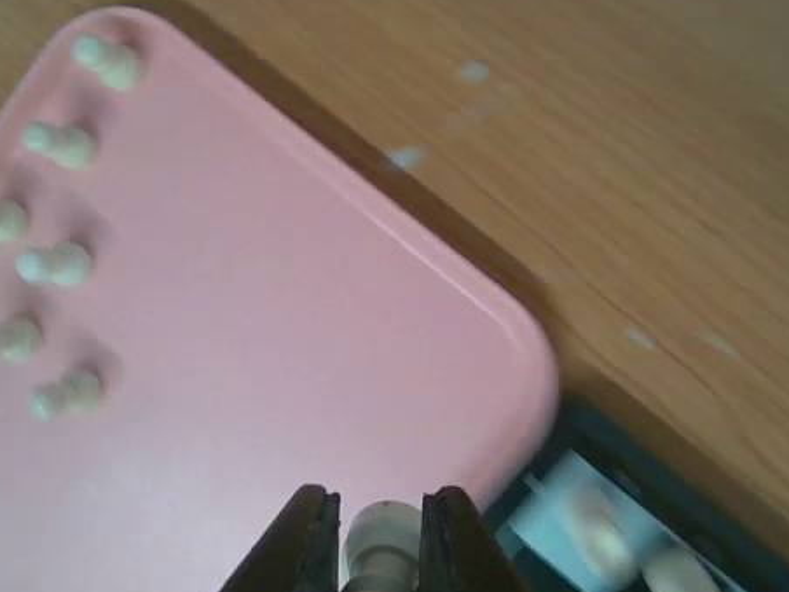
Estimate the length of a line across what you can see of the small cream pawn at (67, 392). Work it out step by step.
Real size ≈ 2.7 cm
Edges: (31, 398), (102, 387)
Apparent size = √((102 − 31)² + (398 − 387)²) = 72 px
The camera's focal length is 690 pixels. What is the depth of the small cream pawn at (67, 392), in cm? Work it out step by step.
Distance from the camera = focal length × real size / apparent size = 690 × 2.7 / 72 = 25.9 cm
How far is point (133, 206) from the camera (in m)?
0.255
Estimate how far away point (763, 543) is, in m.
0.223
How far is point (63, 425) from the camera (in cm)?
26.1
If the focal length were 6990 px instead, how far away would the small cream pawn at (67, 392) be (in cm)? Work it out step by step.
Distance from the camera = focal length × real size / apparent size = 6990 × 2.7 / 72 = 262.1 cm
